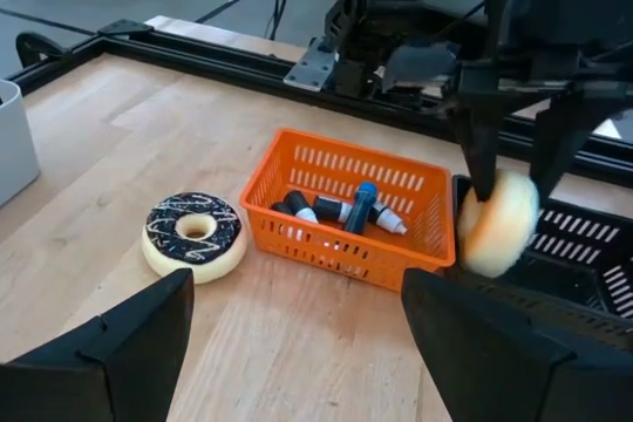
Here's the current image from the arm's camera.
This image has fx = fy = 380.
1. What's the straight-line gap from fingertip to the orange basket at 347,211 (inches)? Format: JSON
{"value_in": 9}
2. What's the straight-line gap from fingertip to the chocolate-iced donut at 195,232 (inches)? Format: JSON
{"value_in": 8}
